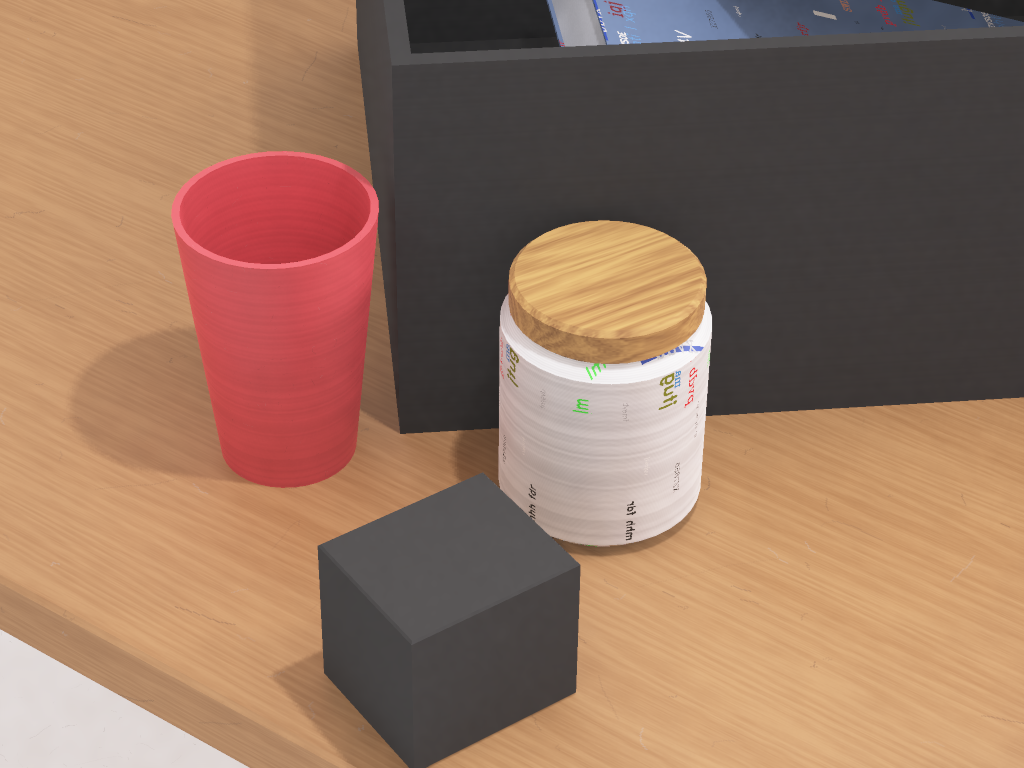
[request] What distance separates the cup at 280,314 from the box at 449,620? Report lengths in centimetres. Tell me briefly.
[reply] The distance is about 14.7 cm.
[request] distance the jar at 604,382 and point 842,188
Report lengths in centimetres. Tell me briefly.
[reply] Roughly 12.9 cm in a straight line.
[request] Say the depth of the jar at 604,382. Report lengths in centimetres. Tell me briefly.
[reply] That's 91.0 cm.
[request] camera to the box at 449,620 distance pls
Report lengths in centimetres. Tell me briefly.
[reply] It's roughly 84.4 cm from the lens.
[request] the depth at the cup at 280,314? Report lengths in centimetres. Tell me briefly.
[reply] It's roughly 92.7 cm from the lens.
